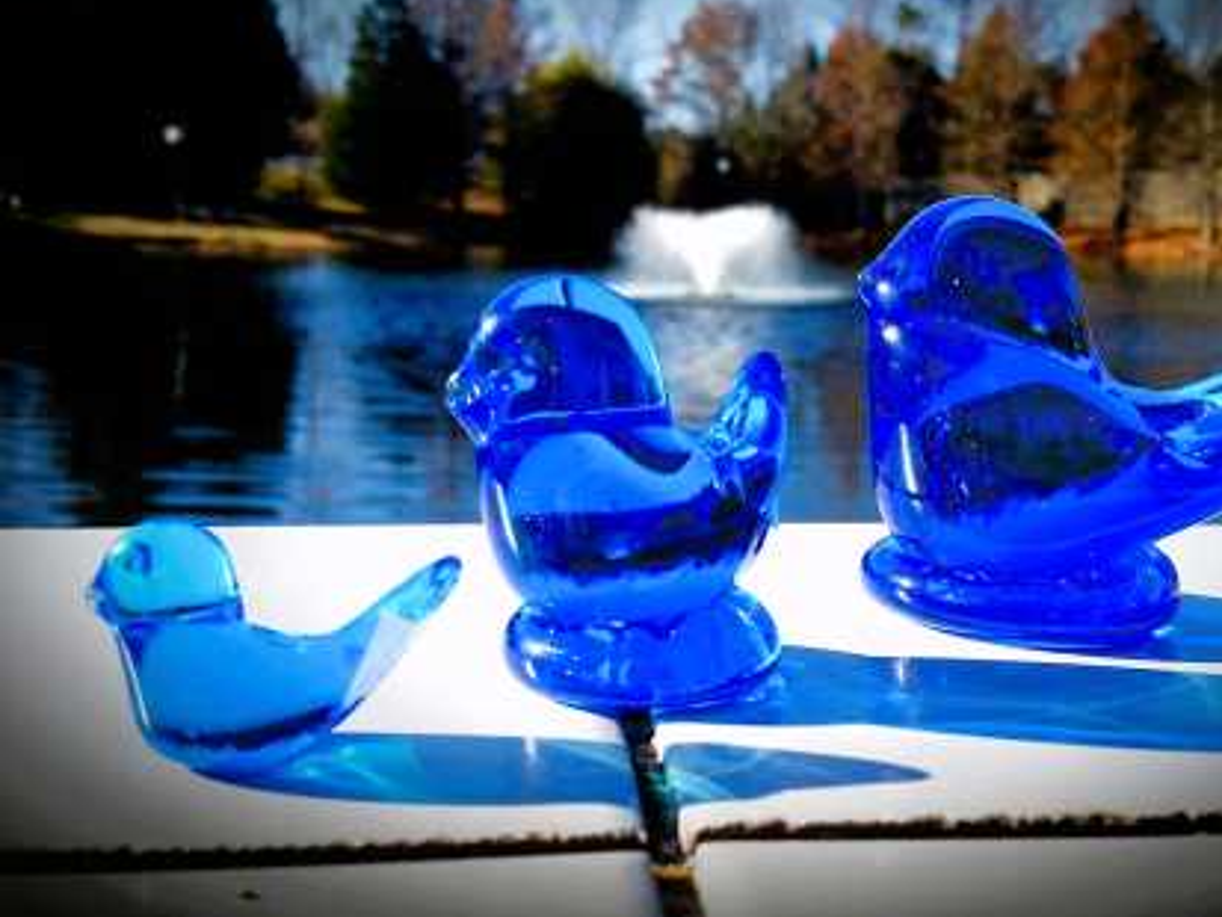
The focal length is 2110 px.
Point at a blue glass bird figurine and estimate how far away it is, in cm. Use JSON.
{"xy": [1051, 436], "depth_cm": 34.9}
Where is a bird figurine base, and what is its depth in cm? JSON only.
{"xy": [1034, 599], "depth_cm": 35.5}
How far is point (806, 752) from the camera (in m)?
0.323
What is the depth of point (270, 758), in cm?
31.6
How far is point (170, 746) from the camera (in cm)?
31.3
